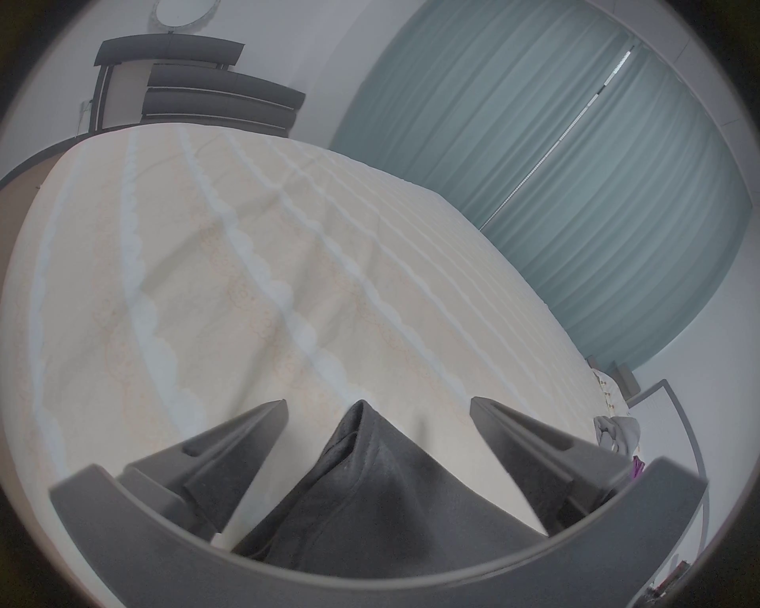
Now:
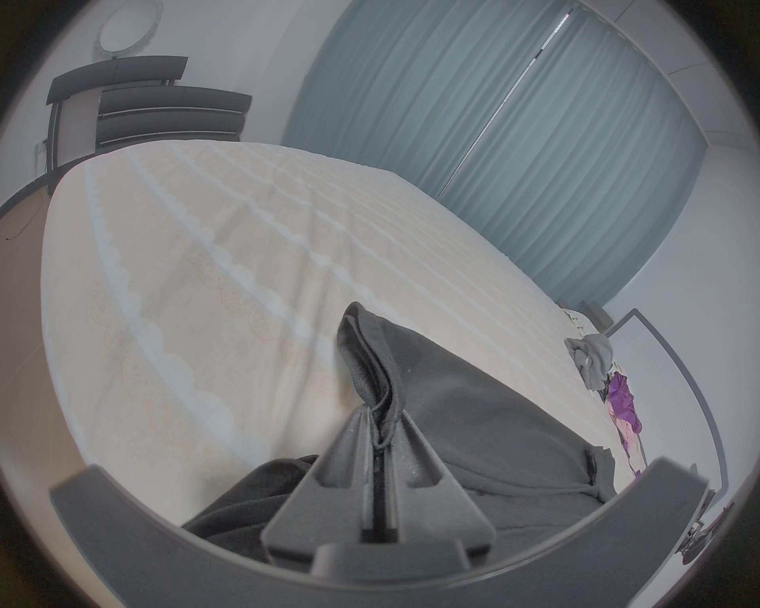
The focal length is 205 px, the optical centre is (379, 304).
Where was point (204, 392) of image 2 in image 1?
moved
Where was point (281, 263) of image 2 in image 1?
[228, 342]
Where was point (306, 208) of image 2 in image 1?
[311, 232]
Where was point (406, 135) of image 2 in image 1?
[457, 157]
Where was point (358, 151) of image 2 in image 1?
[405, 166]
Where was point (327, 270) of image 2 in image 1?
[305, 358]
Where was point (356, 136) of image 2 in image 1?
[405, 150]
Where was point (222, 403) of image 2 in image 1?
moved
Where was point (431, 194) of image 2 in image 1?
[474, 223]
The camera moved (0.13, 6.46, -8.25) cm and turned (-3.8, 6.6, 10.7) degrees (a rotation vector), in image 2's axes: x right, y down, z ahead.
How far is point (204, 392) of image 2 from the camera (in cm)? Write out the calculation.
In image 1: it moved, so can't triangulate
Depth by eye ≈ 7.5 cm
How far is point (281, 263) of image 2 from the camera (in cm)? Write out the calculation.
In image 1: (228, 342)
Lens distortion: too large to triangulate
Depth by eye ≈ 16.6 cm
